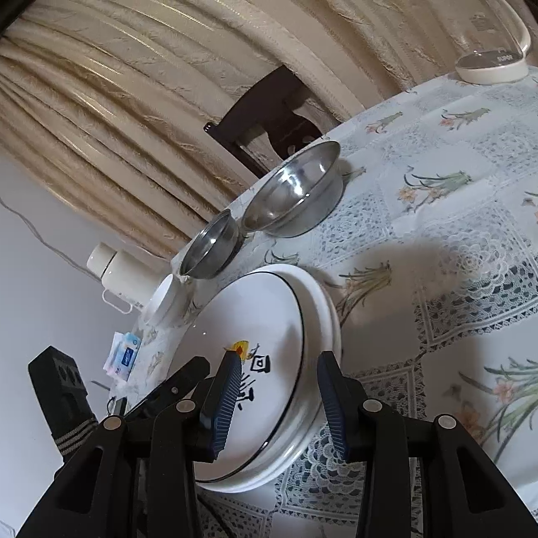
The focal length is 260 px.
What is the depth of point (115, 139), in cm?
65.2
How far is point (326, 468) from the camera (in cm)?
13.3
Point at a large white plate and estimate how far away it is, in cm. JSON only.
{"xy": [303, 419], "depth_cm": 12.4}
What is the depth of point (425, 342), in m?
0.136
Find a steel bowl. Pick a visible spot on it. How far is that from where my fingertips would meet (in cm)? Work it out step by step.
Where the fingertips would meet: pixel (283, 361), depth ≈ 12.9 cm
Steel bowl: pixel (216, 245), depth ≈ 37.8 cm
Ahead = object depth - fingertip depth = 37.8 - 12.9 = 24.9 cm
Right of the fingertips ≈ -10.1 cm
Down from the fingertips ≈ -10.7 cm
Total distance = √(ahead² + right² + down²) = √(24.9² + (-10.1)² + (-10.7)²) = 28.9 cm
